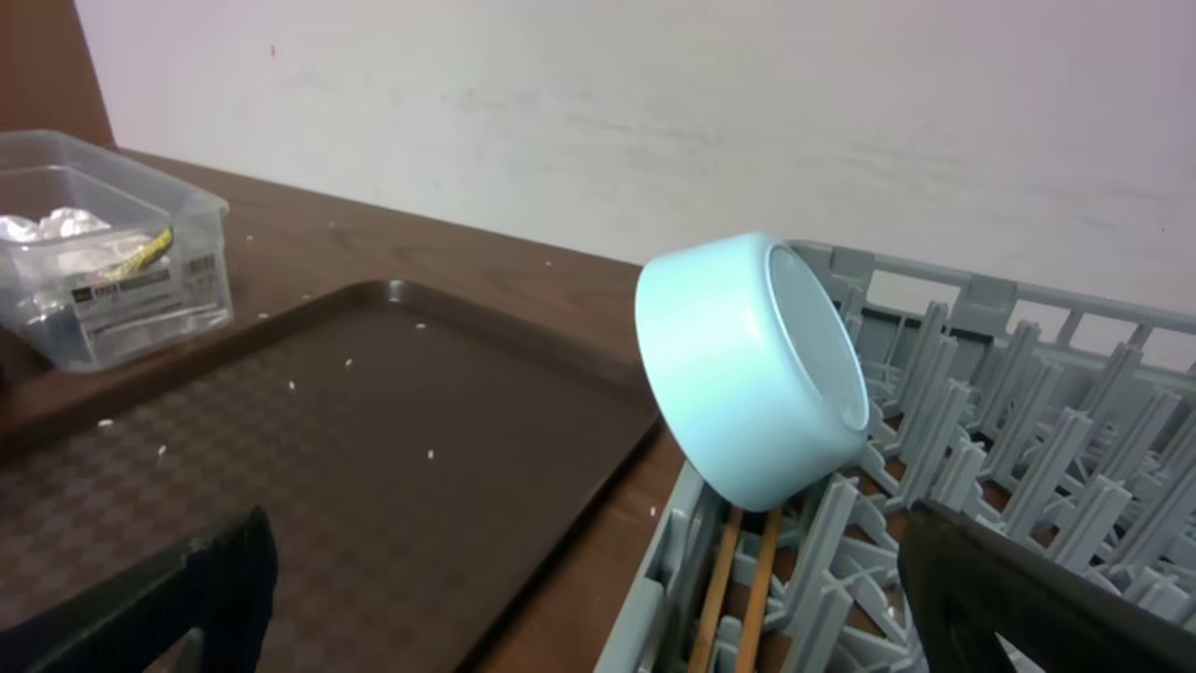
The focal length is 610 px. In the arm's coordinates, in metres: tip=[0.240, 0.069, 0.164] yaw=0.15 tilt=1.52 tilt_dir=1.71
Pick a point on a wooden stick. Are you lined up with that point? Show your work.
Wooden stick: at (707, 625)
Going straight down, the gripper lands: below the picture
Error right in the picture ≈ 0.056 m
Error up in the picture ≈ 0.101 m
Picture right, in the arm's axes = (cos(yaw), sin(yaw)) = (cos(0.15), sin(0.15)) = (0.989, 0.149)
Picture up, in the arm's axes = (-sin(yaw), cos(yaw)) = (-0.149, 0.989)
Move = error right × picture right + error up × picture up = 0.056 × (0.989, 0.149) + 0.101 × (-0.149, 0.989) = (0.040, 0.108) m
Goal = tip + move = (0.240, 0.069) + (0.040, 0.108) = (0.280, 0.177) m
Distance to move = √(0.040² + 0.108²) = 0.115 m
Lined up (within 0.02 m)? 0.115 ≥ 0.02, so no
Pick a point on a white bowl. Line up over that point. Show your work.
White bowl: at (744, 344)
Going straight down, the gripper lands: below the picture
Error right in the picture ≈ 0.054 m
Error up in the picture ≈ 0.118 m
Picture right, in the arm's axes = (cos(yaw), sin(yaw)) = (cos(0.15), sin(0.15)) = (0.989, 0.149)
Picture up, in the arm's axes = (-sin(yaw), cos(yaw)) = (-0.149, 0.989)
Move = error right × picture right + error up × picture up = 0.054 × (0.989, 0.149) + 0.118 × (-0.149, 0.989) = (0.036, 0.125) m
Goal = tip + move = (0.240, 0.069) + (0.036, 0.125) = (0.276, 0.194) m
Distance to move = √(0.036² + 0.125²) = 0.130 m
Already lined up (within 0.02 m)? 0.130 ≥ 0.02, so no
